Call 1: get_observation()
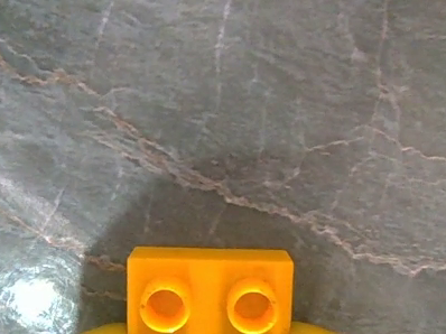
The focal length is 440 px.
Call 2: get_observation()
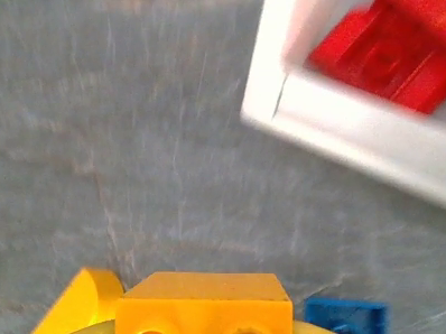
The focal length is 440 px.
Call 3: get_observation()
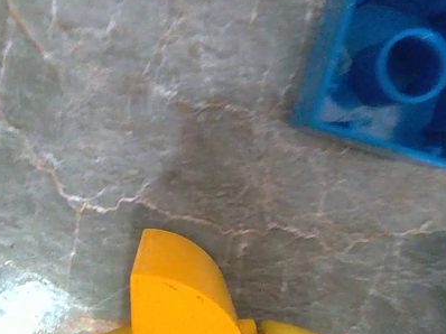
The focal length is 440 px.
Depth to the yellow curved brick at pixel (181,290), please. The yellow curved brick at pixel (181,290) is at a depth of 69 millimetres.
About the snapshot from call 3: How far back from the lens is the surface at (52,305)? Looking through the camera, the surface at (52,305) is about 101 millimetres away.
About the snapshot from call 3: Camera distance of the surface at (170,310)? Measured from the camera, the surface at (170,310) is 69 millimetres away.
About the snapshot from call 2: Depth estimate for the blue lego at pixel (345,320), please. From where the picture was taken, the blue lego at pixel (345,320) is about 177 millimetres away.
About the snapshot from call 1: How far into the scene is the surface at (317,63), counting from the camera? The picture puts the surface at (317,63) at a depth of 89 millimetres.
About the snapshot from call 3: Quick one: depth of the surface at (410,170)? The distance from the camera to the surface at (410,170) comes out to 104 millimetres.
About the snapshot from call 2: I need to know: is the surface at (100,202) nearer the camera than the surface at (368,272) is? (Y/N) N
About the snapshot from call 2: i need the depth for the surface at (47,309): Judging by eye, the surface at (47,309) is 217 millimetres from the camera.
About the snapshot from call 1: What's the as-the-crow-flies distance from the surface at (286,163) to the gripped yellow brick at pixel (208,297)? The vector from the surface at (286,163) to the gripped yellow brick at pixel (208,297) has a length of 31 millimetres.
